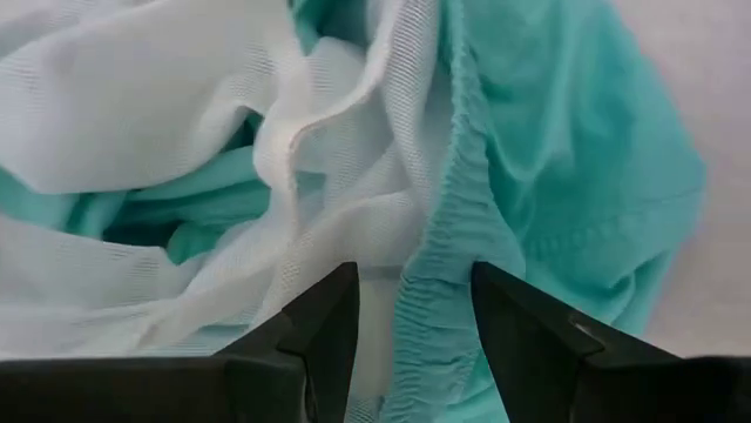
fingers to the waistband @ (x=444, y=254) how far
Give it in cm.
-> 1.3 cm
